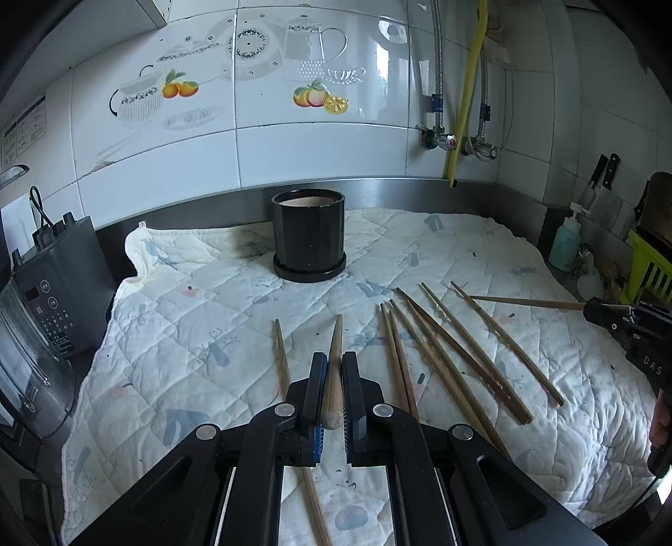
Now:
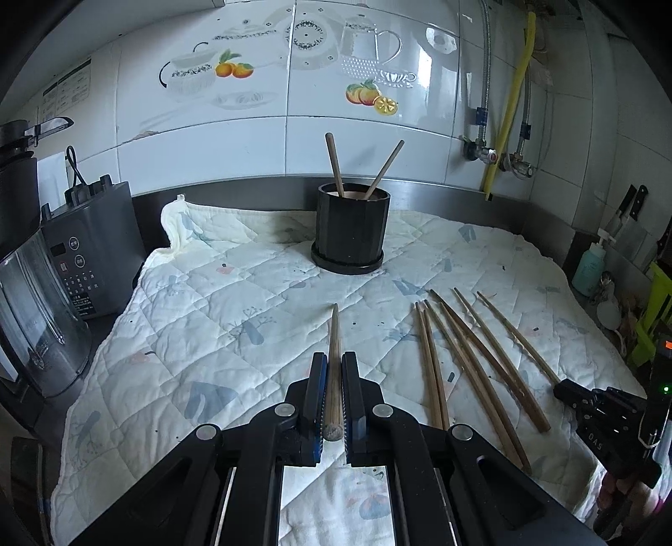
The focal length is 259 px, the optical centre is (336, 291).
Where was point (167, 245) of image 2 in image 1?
[134, 273]
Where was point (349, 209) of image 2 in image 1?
[303, 217]
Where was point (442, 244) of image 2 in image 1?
[407, 237]
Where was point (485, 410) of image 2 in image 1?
[460, 409]
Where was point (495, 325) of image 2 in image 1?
[467, 316]
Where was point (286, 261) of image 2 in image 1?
[249, 277]
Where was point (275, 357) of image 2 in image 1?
[241, 377]
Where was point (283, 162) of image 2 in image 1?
[238, 176]
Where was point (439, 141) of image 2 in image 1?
[394, 133]
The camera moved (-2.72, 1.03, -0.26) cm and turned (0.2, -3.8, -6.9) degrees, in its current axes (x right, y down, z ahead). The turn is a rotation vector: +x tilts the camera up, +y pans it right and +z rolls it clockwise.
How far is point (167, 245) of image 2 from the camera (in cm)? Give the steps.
Same point in image 1: (134, 273)
Lens distortion: too large to triangulate
Depth by eye ≈ 37.7 cm
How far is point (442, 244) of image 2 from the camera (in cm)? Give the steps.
Same point in image 1: (407, 237)
Lens distortion: too large to triangulate
Depth by eye ≈ 48.0 cm
